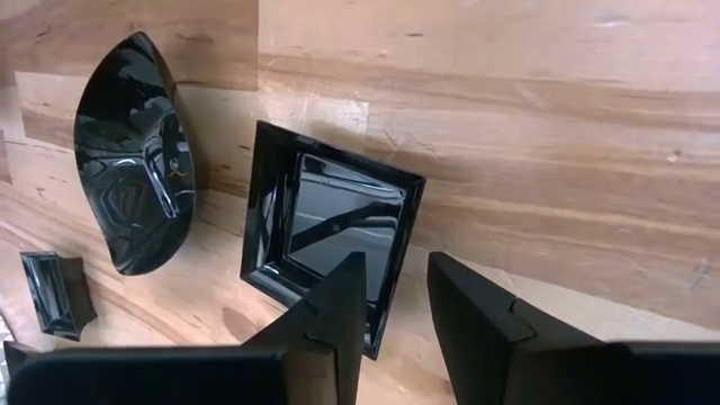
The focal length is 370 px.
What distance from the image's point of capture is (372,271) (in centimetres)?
12.0

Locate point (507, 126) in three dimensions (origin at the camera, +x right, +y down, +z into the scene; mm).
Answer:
(38, -21, 100)

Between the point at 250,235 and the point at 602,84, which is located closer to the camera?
the point at 602,84

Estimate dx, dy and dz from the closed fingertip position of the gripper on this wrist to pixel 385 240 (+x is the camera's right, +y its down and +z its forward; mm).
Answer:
(-5, -7, 7)

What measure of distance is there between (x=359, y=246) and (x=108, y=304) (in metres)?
0.219

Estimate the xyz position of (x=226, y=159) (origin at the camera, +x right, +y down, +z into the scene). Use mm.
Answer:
(-61, -19, 159)

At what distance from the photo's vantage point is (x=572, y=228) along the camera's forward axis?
3.79 inches

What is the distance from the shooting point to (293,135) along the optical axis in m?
0.118

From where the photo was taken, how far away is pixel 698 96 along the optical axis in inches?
3.11

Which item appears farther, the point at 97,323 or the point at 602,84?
the point at 97,323

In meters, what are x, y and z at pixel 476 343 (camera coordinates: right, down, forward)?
(0.021, 0.027, 0.071)

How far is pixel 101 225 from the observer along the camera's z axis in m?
0.170

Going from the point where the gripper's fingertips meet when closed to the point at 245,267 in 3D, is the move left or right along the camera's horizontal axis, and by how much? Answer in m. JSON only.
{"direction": "left", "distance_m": 0.056}

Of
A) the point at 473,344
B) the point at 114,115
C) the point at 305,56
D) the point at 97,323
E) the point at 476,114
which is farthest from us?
the point at 97,323

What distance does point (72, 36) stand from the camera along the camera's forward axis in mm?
209

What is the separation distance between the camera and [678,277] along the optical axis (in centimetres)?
8.7

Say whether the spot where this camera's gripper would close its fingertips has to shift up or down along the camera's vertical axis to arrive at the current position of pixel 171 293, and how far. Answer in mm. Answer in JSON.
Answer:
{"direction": "down", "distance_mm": 32}

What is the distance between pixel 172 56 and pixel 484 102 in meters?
0.143

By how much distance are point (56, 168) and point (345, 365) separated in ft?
0.940

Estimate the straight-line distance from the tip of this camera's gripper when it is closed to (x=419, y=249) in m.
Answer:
0.013

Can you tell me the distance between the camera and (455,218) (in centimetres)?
11.2

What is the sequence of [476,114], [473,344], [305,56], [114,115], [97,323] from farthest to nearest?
[97,323] → [114,115] → [305,56] → [476,114] → [473,344]

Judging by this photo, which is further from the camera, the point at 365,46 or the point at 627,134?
the point at 365,46

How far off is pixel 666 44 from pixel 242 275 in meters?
0.141

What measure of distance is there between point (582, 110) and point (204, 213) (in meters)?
0.158

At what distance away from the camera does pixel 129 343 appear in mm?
236

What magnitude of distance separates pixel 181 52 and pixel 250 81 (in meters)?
0.045
